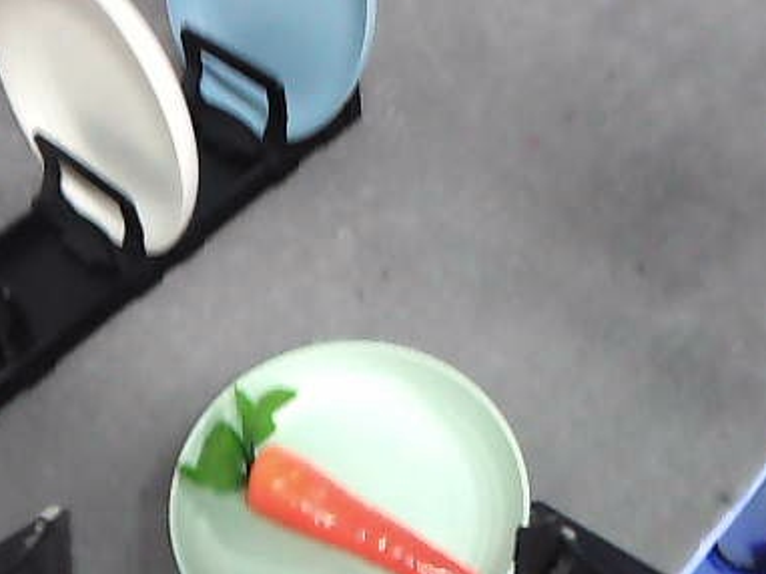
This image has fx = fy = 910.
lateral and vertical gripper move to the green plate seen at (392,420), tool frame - right by 6 centimetres / down by 16 centimetres
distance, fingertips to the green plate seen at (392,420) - 43 centimetres
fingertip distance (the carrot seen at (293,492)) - 38 centimetres
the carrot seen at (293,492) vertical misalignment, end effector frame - down by 18 centimetres
